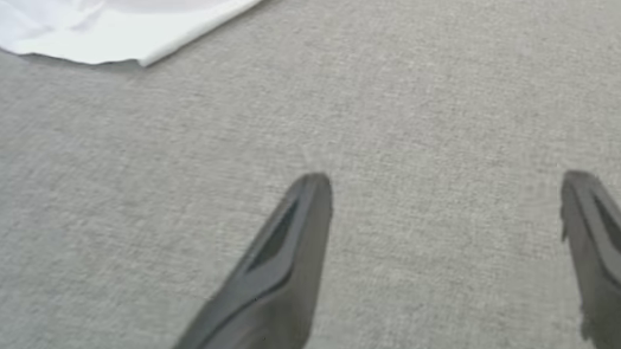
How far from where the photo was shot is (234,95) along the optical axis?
24.1 cm

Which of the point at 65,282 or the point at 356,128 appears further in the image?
the point at 356,128

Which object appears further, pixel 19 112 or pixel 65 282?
pixel 19 112

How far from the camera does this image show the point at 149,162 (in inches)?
8.42

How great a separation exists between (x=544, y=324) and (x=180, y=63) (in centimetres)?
17.8

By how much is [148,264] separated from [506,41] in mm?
194

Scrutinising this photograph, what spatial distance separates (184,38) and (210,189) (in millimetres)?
89

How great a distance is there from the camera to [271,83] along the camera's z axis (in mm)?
245

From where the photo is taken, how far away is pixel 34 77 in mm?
249

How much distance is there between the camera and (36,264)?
188 mm

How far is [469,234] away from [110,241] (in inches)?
4.36

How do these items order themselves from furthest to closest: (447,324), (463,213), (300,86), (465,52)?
(465,52), (300,86), (463,213), (447,324)

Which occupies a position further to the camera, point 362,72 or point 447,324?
point 362,72

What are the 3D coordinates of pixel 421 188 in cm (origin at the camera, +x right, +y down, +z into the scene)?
(3.9, 0.5, 20.3)

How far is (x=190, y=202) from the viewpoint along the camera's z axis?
0.20m

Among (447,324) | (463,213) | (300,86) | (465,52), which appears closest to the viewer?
(447,324)

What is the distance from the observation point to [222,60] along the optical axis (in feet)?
0.85

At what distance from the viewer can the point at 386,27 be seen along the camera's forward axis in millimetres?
282

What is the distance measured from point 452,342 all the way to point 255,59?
0.15 m

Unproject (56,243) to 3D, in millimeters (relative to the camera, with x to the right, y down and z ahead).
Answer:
(-73, 20, 192)

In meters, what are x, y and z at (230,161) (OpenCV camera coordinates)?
(-0.027, -0.005, 0.214)

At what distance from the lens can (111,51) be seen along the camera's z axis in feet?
0.84

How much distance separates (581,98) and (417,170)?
0.307 feet
